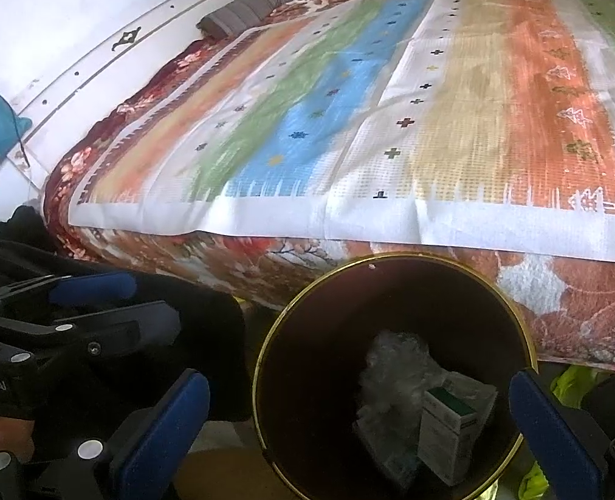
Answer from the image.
Prompt: What's the distance from my viewpoint to the point at (436, 287)?
Response: Around 35.3 cm.

Prompt: What's the camera's distance to the point at (191, 31)?
Response: The camera is 127.7 cm from the point at (191, 31).

Prompt: how about the point at (600, 232), is it farther than 10 cm from the camera
Response: Yes.

Prompt: Which sits in front relative to the camera, the point at (256, 411) or the point at (129, 161)?
Response: the point at (256, 411)

Prompt: distance from camera to the point at (577, 81)?
Response: The depth is 36.1 cm.

Prompt: Estimate the real-world distance between the point at (259, 315) and the point at (129, 161).
Response: Best guess: 40.3 cm.

Prompt: What distance is the point at (259, 315) from the camera at?
Response: Depth: 63.2 cm.

